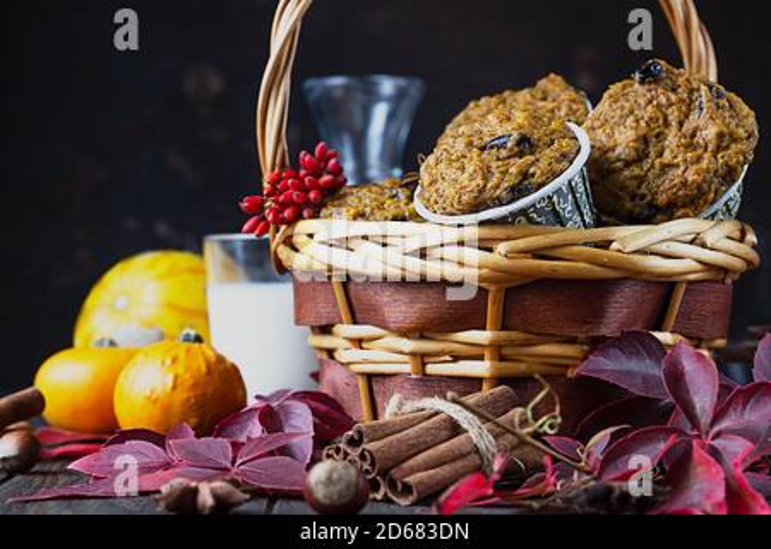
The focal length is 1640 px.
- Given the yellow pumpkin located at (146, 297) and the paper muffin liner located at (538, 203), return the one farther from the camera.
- the yellow pumpkin
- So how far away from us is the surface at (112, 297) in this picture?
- 978mm
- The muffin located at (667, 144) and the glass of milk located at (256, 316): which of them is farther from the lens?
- the glass of milk
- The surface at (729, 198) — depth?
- 679mm
